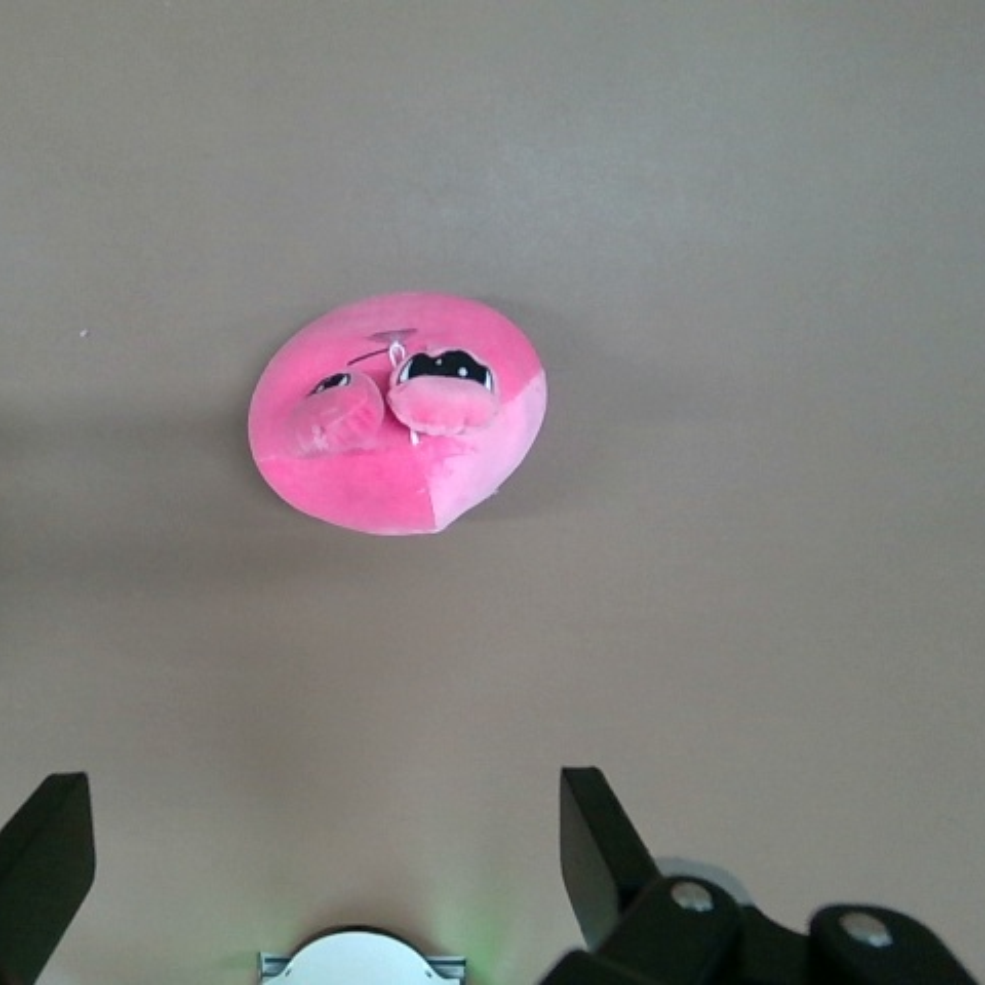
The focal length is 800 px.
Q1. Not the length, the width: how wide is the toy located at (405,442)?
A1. Just about 18.3cm.

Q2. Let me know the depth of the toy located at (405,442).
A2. Somewhere near 43.4cm.

